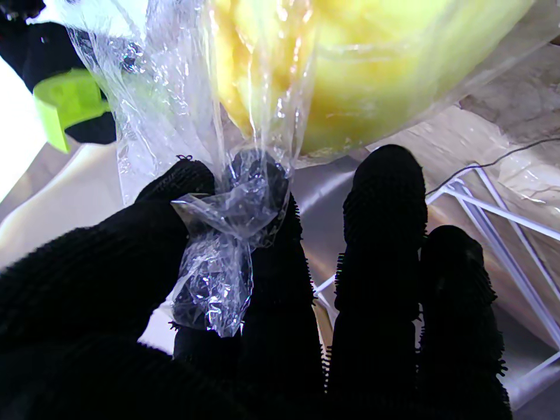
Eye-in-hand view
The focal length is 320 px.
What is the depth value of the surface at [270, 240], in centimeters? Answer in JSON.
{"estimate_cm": 10.4}
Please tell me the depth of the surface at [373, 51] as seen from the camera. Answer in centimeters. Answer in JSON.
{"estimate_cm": 8.8}
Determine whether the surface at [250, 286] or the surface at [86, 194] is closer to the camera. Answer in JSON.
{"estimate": "surface at [250, 286]"}
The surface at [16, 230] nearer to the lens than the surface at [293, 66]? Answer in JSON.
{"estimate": false}
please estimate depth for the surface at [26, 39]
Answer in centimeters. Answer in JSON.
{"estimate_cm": 25.8}
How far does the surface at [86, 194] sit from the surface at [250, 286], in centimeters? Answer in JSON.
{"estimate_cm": 88.9}
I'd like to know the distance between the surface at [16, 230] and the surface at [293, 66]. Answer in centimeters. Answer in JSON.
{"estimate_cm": 115.2}
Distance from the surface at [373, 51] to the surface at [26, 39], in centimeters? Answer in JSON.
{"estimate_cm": 29.3}
